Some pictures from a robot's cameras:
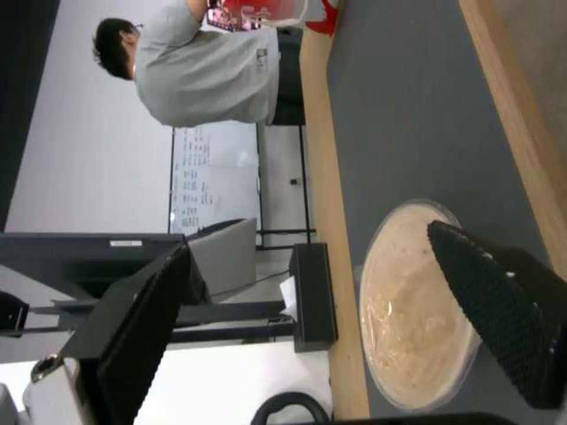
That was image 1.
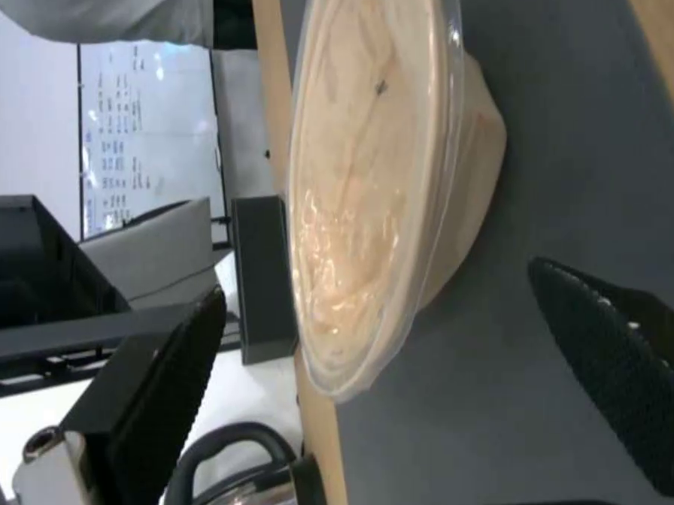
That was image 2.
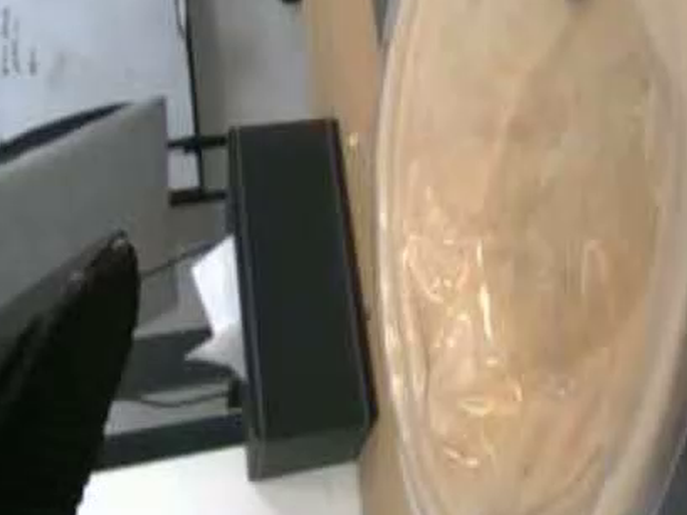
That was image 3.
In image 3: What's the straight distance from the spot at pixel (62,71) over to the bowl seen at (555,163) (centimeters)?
283 cm.
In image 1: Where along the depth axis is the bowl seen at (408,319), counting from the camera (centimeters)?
34 cm.
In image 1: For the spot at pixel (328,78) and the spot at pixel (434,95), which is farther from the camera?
The spot at pixel (328,78).
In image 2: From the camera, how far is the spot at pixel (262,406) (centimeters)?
67 cm.
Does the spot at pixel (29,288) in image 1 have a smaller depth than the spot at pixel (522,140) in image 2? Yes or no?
No.
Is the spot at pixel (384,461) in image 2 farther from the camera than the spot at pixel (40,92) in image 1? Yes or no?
No.
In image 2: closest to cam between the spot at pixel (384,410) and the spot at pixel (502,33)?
The spot at pixel (502,33).
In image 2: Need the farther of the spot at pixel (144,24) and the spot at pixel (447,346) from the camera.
The spot at pixel (144,24).
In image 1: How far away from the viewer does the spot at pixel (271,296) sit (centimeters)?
324 cm.
